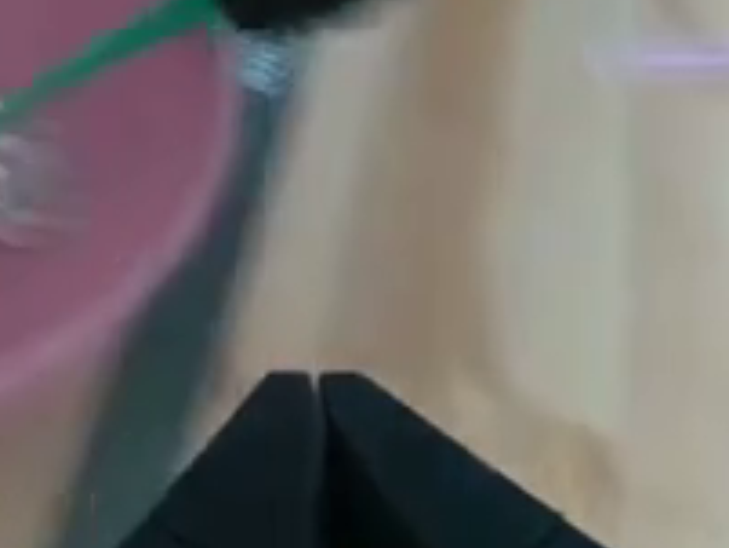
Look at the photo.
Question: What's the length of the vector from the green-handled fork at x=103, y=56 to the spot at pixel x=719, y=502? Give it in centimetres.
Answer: 19.8 cm

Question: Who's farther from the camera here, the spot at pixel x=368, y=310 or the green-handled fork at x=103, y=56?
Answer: the spot at pixel x=368, y=310

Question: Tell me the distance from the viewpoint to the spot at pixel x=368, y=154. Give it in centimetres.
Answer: 33.6 cm

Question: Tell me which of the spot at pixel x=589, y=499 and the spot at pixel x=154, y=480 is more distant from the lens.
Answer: the spot at pixel x=589, y=499

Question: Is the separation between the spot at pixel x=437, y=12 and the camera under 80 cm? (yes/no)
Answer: yes

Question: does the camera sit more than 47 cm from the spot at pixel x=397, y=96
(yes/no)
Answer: no

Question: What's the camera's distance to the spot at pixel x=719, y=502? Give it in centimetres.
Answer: 32.4 cm

